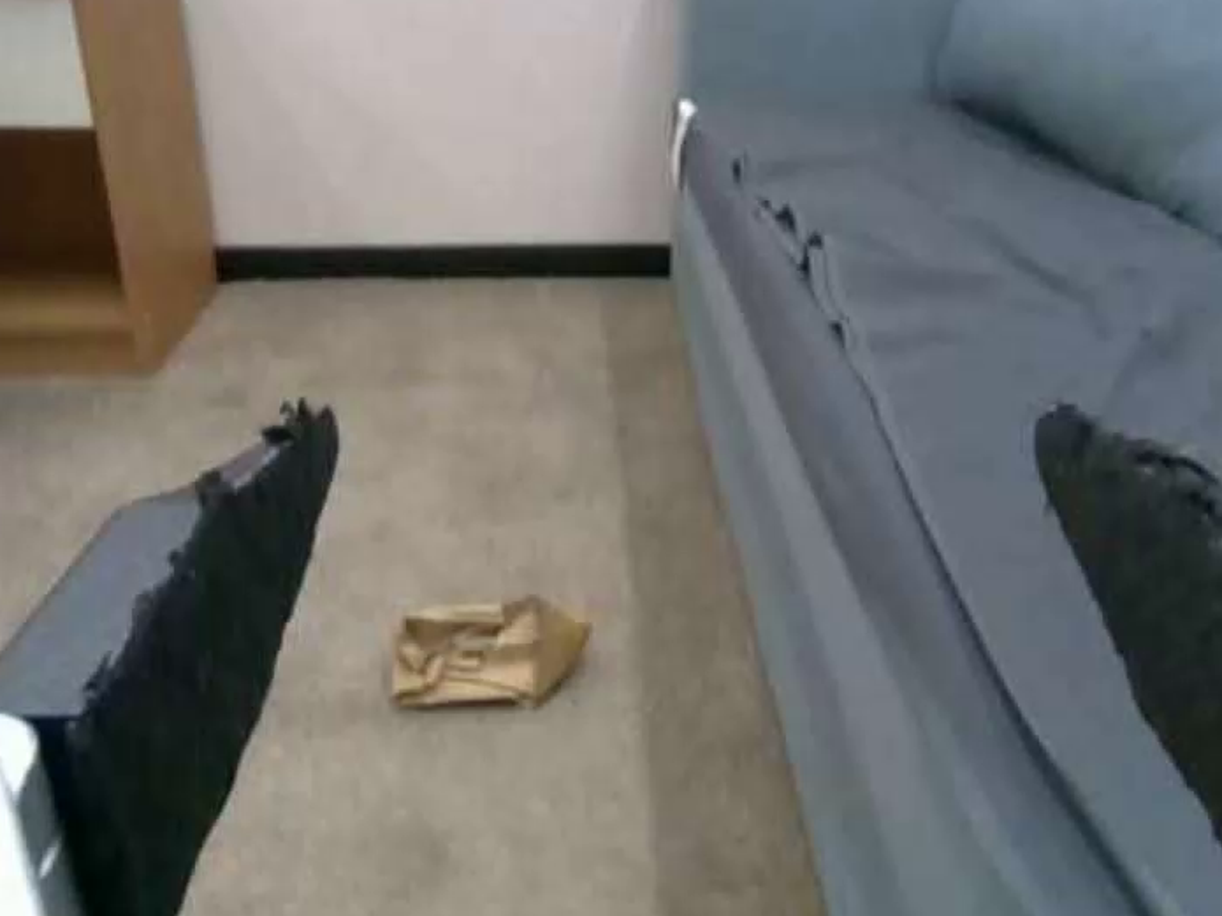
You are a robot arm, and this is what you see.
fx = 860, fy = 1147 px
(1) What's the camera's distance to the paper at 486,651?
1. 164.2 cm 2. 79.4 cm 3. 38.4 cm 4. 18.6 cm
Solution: 2
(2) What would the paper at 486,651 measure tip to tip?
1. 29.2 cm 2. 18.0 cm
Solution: 2
